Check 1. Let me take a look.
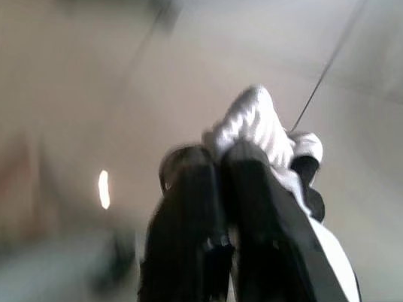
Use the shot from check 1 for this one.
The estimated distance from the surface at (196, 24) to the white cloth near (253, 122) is 84.5 centimeters.
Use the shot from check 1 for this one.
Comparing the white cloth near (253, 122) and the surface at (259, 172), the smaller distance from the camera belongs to the surface at (259, 172).
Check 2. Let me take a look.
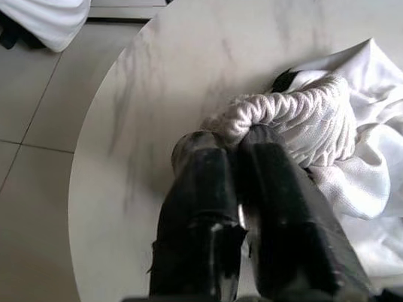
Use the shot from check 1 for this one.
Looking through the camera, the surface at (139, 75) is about 90.0 centimeters away.
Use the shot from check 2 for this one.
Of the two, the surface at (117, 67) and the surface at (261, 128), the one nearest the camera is the surface at (261, 128).
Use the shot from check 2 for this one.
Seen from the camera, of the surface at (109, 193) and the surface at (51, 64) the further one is the surface at (51, 64).
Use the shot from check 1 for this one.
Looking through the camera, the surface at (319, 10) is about 74.2 centimeters away.
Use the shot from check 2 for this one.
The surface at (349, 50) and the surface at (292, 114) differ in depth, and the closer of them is the surface at (292, 114).
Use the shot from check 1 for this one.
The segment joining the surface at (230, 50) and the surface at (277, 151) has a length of 74.4 centimeters.
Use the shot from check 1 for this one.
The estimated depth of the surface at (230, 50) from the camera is 80.8 centimeters.
